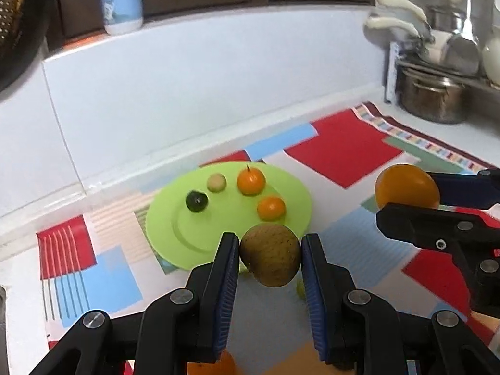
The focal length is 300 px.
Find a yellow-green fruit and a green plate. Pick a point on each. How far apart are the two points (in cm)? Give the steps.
Yellow-green fruit: at (268, 247), depth ~ 11.3 cm
Green plate: at (186, 238), depth ~ 35.0 cm
Gap in the image plane ~ 11.9 cm
Depth gap = 35.0 - 11.3 = 23.7 cm
Straight-line distance = sqrt(gap in the image plane**2 + depth gap**2) = sqrt(11.9**2 + 23.7**2) = 26.5 cm
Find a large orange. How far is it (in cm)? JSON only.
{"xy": [405, 184], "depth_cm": 13.5}
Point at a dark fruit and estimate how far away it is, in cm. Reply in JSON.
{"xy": [196, 201], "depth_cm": 38.5}
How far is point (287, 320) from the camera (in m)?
0.257
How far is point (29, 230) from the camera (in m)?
0.327
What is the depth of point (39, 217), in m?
0.334
